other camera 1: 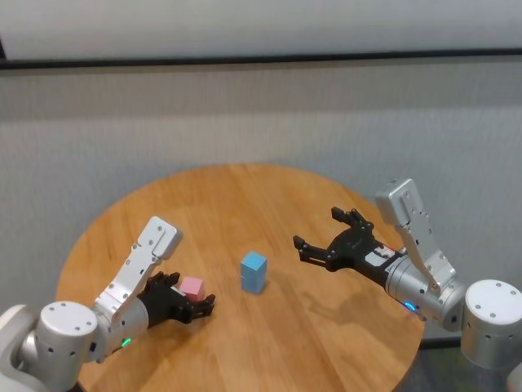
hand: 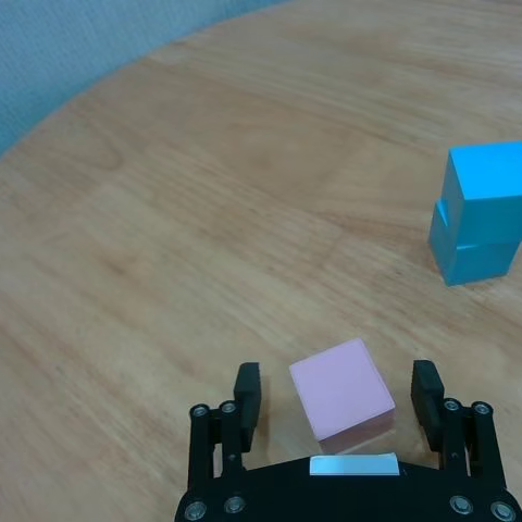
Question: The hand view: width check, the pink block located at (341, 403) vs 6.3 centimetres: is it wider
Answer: No

